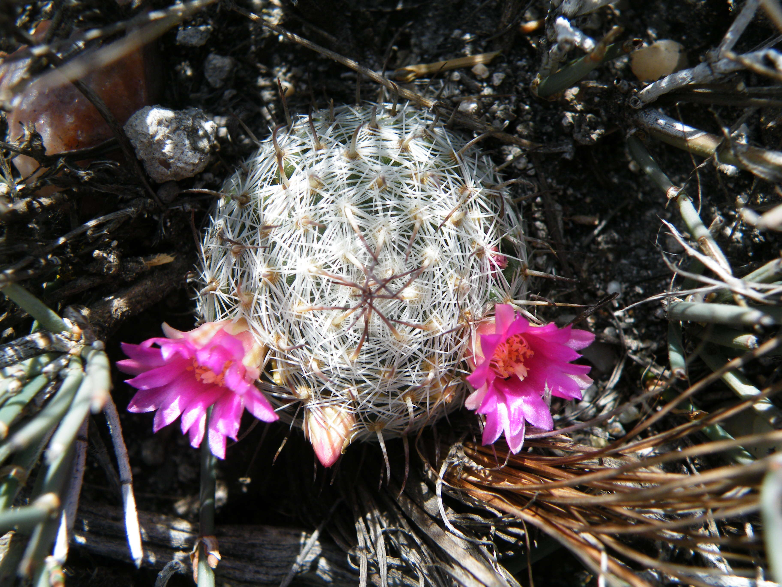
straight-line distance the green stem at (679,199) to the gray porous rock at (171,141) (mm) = 69
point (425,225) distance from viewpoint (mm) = 73
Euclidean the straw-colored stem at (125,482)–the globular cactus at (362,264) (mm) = 38
